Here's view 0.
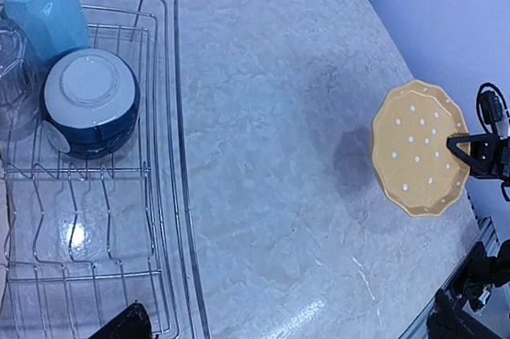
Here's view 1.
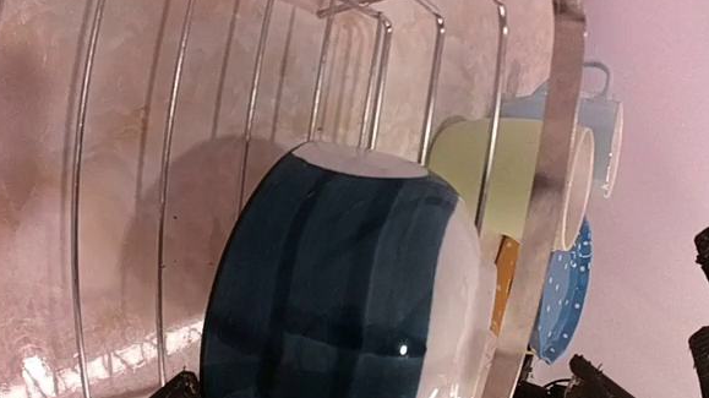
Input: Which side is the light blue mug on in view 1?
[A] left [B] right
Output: [B] right
